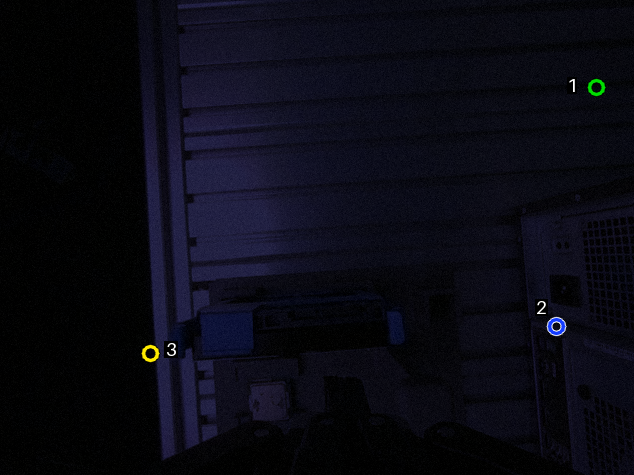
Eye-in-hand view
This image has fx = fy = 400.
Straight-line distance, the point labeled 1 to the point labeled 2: 9.1 inches.
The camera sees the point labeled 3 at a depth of 45.8 inches.
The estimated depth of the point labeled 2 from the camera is 12.3 inches.
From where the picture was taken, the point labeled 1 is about 14.6 inches away.
